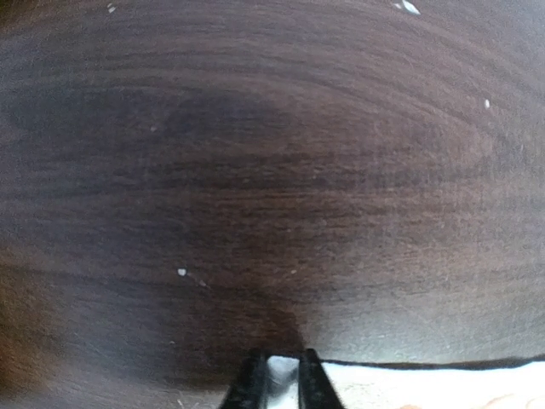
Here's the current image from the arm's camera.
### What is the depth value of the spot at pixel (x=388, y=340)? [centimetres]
It's 9.9 cm away.

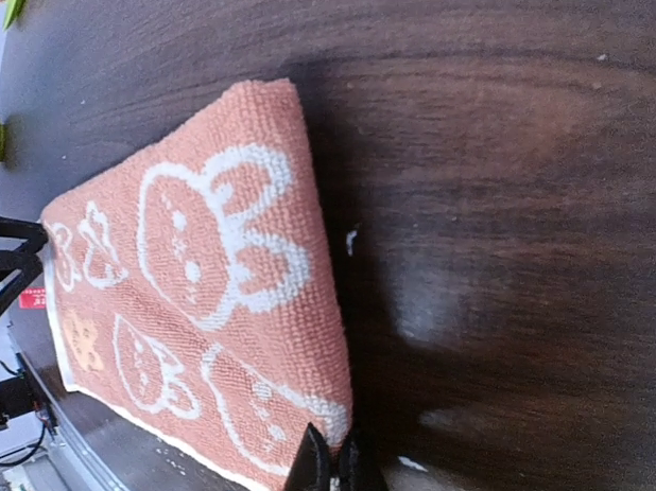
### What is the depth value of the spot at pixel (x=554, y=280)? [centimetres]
It's 6.8 cm away.

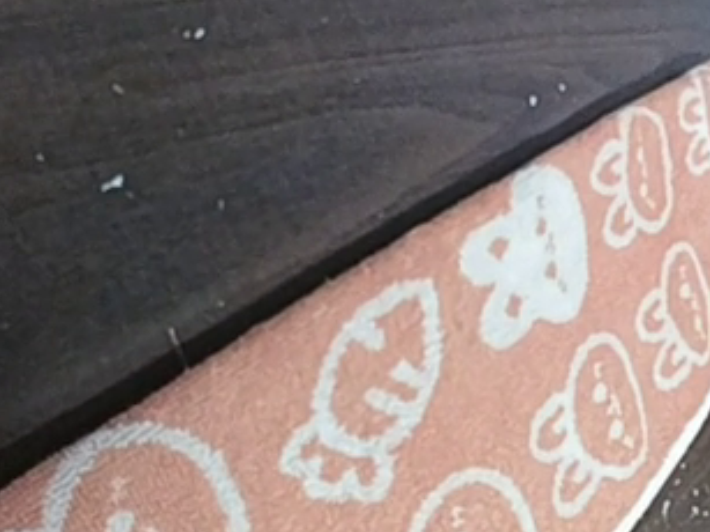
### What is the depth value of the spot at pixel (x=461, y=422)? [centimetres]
It's 21.0 cm away.

